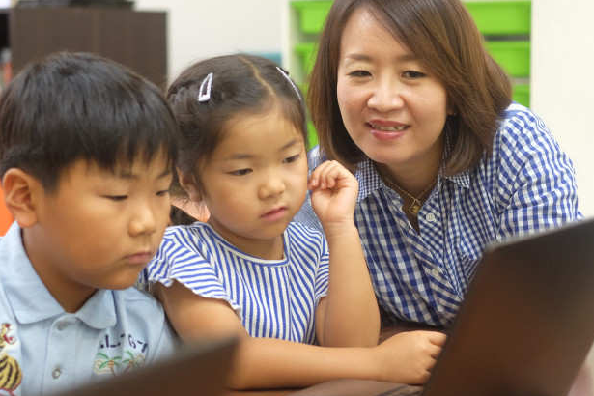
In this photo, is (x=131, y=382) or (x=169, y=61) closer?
(x=131, y=382)

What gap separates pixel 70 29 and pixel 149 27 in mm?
386

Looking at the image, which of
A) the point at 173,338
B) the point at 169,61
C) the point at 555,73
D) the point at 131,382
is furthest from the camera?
the point at 169,61

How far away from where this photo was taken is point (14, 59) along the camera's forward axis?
3896 mm

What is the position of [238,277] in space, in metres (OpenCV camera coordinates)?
(-0.07, 0.09, 1.14)

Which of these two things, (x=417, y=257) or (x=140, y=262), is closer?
(x=140, y=262)

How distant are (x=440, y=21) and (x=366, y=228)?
34 centimetres

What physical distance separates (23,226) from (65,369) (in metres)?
0.15

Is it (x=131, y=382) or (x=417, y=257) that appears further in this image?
(x=417, y=257)

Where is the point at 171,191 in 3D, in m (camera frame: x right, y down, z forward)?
(-0.15, -0.01, 1.18)

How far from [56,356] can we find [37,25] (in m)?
3.21

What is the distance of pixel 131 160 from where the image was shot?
90 cm

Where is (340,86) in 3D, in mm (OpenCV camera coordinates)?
(62, -161, 1393)

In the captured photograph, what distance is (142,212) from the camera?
91 centimetres

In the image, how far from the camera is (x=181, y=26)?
4656mm

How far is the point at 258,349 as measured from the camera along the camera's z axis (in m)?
1.01

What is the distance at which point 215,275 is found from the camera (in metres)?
1.11

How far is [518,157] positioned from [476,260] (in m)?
0.16

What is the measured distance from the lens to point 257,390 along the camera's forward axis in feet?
3.28

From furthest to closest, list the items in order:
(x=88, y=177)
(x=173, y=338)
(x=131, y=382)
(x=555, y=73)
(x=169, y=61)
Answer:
1. (x=169, y=61)
2. (x=555, y=73)
3. (x=173, y=338)
4. (x=88, y=177)
5. (x=131, y=382)

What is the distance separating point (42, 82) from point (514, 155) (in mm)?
691

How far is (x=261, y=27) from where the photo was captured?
443 centimetres

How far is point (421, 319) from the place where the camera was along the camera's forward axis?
1437 mm
